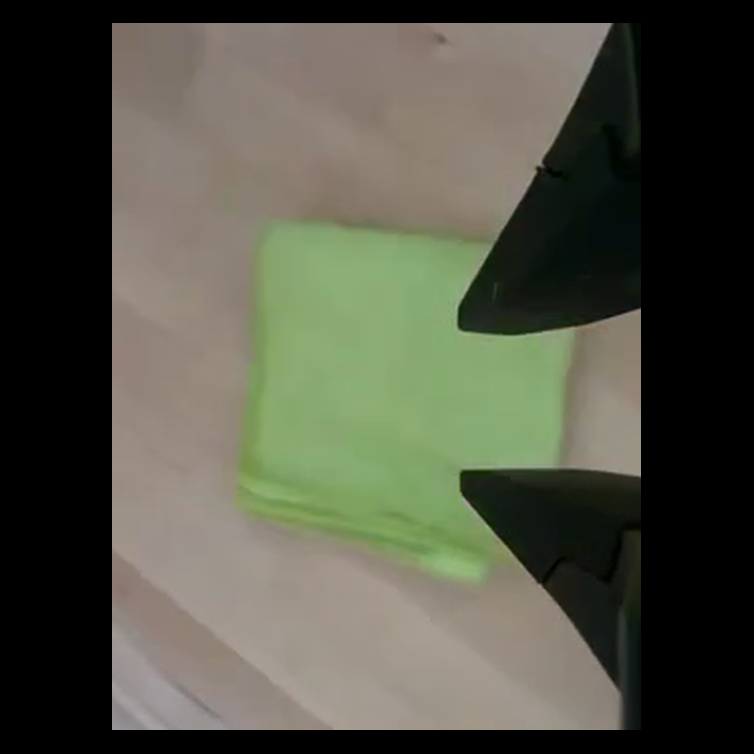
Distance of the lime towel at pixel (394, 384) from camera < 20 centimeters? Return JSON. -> {"result": false}
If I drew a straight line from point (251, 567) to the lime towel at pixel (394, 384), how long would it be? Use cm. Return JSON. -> {"result_cm": 13.5}
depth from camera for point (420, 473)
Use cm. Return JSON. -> {"result_cm": 31.6}
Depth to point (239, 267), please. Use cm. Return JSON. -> {"result_cm": 34.9}
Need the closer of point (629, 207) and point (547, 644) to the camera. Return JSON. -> {"result": "point (629, 207)"}
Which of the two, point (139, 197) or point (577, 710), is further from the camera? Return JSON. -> {"result": "point (139, 197)"}
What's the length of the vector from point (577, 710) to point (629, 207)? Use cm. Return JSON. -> {"result_cm": 29.7}
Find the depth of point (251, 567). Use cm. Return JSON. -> {"result_cm": 35.7}
